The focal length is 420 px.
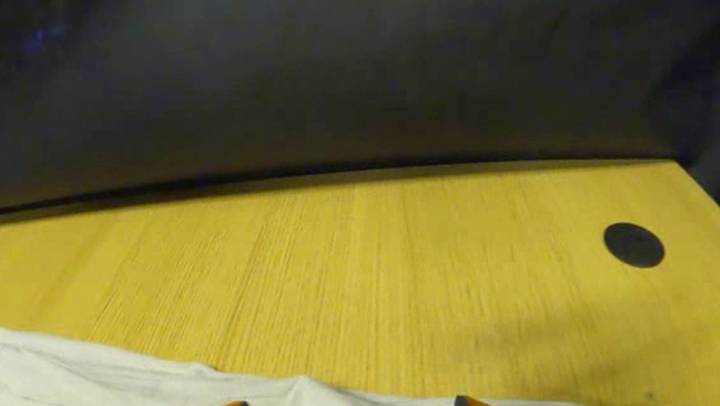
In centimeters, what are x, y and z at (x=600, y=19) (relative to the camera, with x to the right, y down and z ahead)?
(21.7, -19.5, 28.8)

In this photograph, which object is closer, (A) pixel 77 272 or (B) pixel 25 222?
(A) pixel 77 272

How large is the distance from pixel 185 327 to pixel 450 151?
28.6 centimetres

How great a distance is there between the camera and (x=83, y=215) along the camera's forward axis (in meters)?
0.408

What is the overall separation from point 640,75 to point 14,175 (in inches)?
27.84

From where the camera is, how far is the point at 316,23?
295 mm

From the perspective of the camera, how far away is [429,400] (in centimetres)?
18.6

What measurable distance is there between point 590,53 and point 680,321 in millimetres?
267

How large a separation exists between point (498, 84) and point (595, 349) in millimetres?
253

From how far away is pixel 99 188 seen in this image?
38.8cm

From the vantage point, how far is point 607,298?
9.04 inches

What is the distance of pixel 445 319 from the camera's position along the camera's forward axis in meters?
0.236

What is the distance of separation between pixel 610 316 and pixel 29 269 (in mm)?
524

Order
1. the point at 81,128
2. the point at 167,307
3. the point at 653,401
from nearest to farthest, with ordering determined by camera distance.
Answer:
the point at 653,401, the point at 167,307, the point at 81,128

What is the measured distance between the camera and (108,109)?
1.077 feet

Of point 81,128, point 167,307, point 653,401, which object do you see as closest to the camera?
point 653,401

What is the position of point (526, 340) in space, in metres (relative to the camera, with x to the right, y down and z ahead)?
(0.099, 0.089, 0.212)

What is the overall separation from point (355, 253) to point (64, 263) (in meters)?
0.295

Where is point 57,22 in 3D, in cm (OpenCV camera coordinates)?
(-27.4, -20.1, 26.2)

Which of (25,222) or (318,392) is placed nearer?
(318,392)

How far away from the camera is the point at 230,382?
19.7 cm

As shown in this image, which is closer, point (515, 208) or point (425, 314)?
point (425, 314)

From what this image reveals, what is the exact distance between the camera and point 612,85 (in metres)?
0.330
